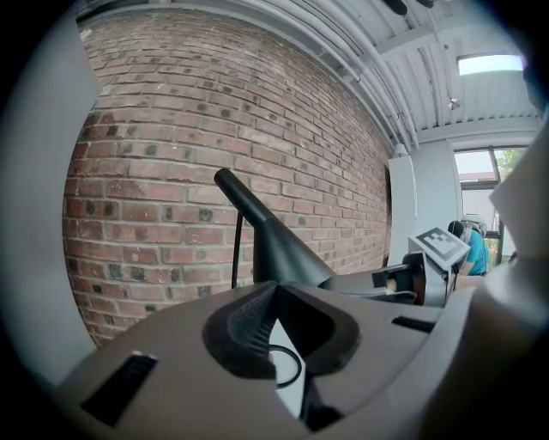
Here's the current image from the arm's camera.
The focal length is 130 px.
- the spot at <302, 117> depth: 52.1 cm
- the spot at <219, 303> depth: 6.8 cm
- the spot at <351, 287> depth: 12.5 cm
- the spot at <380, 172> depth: 108.5 cm
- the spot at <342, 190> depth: 68.2 cm
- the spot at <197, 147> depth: 31.9 cm
